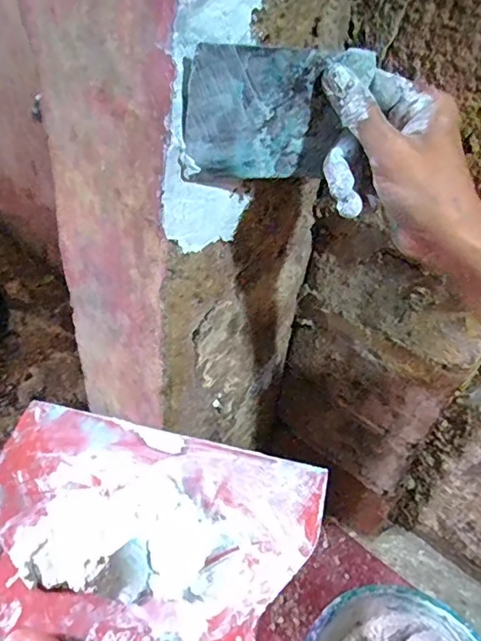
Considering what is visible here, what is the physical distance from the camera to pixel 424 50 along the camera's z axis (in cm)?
34.6

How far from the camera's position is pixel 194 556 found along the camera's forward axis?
30.3 centimetres

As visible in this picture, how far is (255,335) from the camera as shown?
51.5 centimetres

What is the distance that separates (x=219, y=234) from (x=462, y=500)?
1.427ft

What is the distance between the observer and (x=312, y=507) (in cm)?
33.2

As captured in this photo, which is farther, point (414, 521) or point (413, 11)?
point (414, 521)

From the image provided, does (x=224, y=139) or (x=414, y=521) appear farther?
(x=414, y=521)

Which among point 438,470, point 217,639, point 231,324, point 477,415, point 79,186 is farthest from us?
point 438,470

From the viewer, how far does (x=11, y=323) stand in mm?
978

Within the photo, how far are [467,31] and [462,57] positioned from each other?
0.015m

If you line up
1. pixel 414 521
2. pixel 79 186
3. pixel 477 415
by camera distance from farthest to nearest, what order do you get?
pixel 414 521 > pixel 477 415 > pixel 79 186

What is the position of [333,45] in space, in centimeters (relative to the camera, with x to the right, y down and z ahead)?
(6.3, -18.5, 34.5)

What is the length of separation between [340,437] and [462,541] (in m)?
0.192

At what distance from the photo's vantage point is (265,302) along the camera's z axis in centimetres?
48.7

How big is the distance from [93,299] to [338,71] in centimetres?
26.7

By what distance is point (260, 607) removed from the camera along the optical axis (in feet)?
0.964

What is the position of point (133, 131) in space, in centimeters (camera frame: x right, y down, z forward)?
(-6.4, -11.2, 30.5)

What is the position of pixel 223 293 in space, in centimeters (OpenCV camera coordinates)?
(-1.4, -2.2, 41.7)

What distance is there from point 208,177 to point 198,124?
0.036 m

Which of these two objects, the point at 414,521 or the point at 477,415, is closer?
the point at 477,415

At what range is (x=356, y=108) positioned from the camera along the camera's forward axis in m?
0.280

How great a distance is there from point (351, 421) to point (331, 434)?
0.043m

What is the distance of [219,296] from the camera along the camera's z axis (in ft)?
1.360
